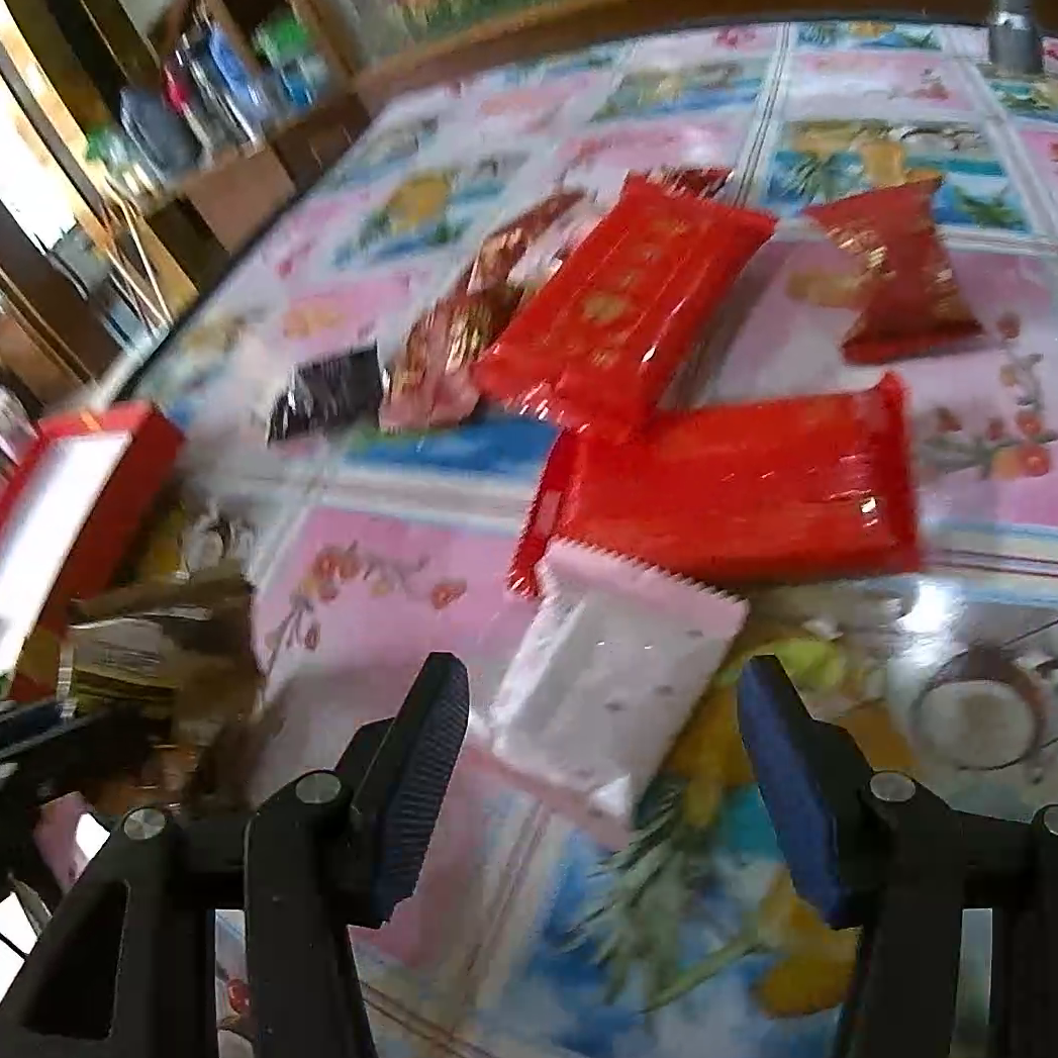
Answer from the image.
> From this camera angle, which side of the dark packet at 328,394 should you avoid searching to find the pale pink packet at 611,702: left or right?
left
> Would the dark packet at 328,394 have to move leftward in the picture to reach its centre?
no
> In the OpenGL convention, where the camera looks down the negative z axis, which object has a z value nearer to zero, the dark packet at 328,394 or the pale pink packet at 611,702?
the pale pink packet
